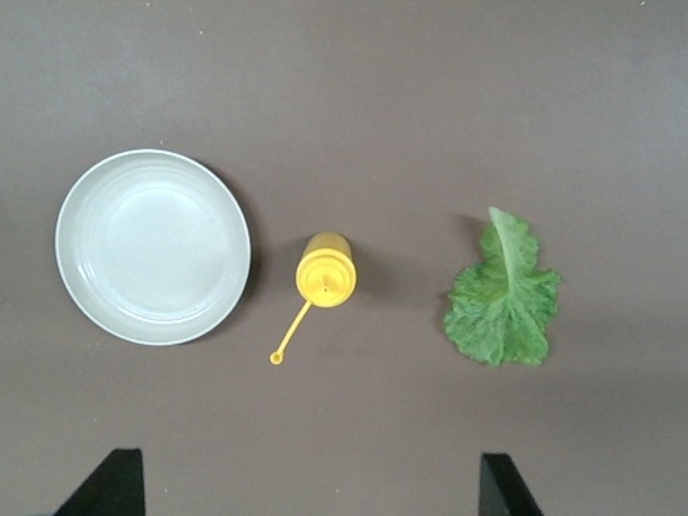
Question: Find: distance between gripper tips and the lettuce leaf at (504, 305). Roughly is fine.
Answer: approx. 45 cm

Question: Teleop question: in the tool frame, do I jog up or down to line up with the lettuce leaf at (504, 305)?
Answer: down

